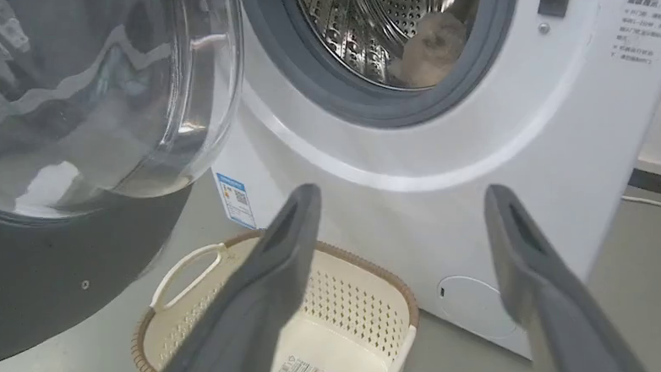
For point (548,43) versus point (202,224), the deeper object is point (202,224).
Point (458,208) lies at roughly 18.3 inches from the camera.
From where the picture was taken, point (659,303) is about 23.6 inches away.
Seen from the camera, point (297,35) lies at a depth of 22.1 inches.
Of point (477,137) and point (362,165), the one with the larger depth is point (362,165).
